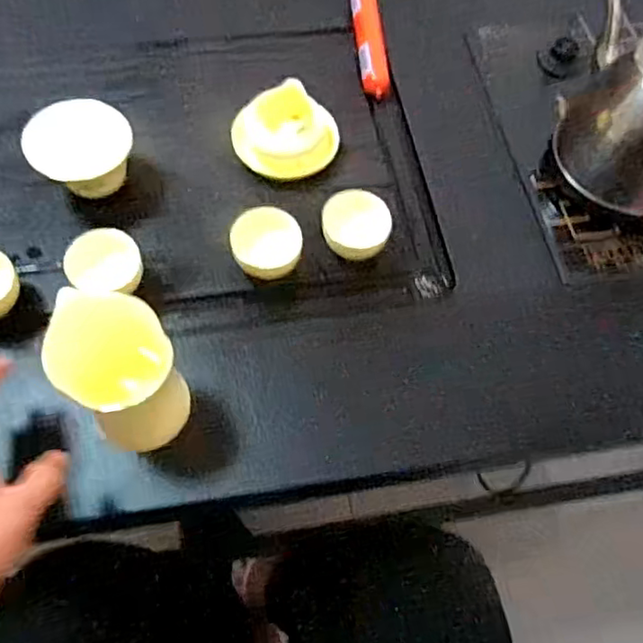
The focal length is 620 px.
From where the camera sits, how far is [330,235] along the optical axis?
1.765ft

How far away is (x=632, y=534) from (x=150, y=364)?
0.865 m

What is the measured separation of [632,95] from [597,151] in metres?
0.063

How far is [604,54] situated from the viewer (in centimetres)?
57.6

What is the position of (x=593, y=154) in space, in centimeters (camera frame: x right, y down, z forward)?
(26.1, -16.0, 59.4)

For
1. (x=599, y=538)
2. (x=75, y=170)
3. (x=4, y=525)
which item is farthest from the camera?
(x=599, y=538)

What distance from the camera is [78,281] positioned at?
491 millimetres

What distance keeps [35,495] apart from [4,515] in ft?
0.068

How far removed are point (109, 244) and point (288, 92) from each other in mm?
217

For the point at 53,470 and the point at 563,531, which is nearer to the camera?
the point at 53,470

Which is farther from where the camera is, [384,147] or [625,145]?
[384,147]

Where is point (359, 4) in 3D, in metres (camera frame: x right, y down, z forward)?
(0.042, -0.356, 0.697)

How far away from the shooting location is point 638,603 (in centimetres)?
94.4

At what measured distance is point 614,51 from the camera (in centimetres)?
56.9

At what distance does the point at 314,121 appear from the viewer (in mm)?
591

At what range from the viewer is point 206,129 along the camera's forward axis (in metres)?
0.770

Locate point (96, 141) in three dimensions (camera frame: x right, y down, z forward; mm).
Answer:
(-198, -158, 544)

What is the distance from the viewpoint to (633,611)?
94.5cm

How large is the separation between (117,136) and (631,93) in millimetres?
451

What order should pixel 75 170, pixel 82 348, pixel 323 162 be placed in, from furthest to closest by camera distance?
1. pixel 323 162
2. pixel 75 170
3. pixel 82 348

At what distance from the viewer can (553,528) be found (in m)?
1.010

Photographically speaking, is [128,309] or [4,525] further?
[128,309]

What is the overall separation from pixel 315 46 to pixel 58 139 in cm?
46.1
